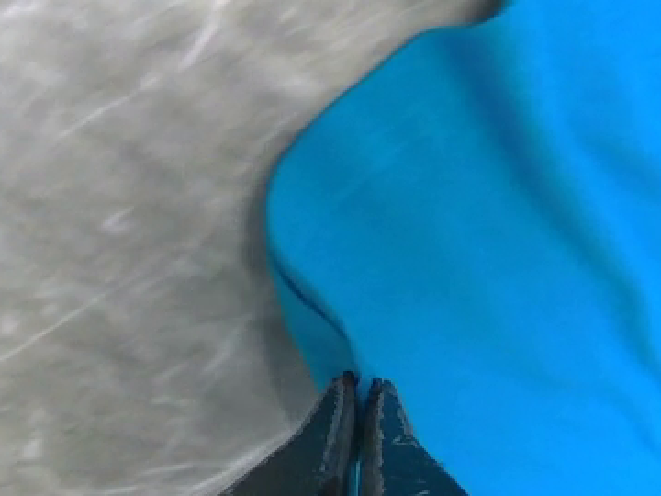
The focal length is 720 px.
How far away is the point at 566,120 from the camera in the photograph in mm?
196

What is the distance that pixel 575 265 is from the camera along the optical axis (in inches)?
8.61

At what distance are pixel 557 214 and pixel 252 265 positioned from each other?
0.295 feet

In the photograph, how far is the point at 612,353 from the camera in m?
0.239

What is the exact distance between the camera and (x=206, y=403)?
19.7 cm

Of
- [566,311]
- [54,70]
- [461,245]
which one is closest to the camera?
[54,70]

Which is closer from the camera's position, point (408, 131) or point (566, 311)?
point (408, 131)

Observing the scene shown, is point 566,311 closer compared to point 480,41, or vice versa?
point 480,41

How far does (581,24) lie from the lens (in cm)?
19.0

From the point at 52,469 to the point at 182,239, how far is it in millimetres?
71

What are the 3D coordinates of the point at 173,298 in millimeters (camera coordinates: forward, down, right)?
(183, 13, -39)

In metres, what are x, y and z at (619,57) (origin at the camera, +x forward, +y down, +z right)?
(0.197, -0.053, 0.080)

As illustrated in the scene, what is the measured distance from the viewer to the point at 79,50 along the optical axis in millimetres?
157

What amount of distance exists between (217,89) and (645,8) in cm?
11.8

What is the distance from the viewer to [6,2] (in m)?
0.150

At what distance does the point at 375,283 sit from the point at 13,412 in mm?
98

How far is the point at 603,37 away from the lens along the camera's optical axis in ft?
0.635

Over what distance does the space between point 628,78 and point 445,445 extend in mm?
127

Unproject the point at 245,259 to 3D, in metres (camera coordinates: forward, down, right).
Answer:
(0.186, 0.003, -0.021)

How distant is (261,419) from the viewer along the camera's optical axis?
0.205m

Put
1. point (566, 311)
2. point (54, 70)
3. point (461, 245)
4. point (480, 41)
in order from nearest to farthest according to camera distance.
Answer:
point (54, 70) → point (480, 41) → point (461, 245) → point (566, 311)

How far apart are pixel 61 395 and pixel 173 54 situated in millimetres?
88

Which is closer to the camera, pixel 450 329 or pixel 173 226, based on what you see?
pixel 173 226
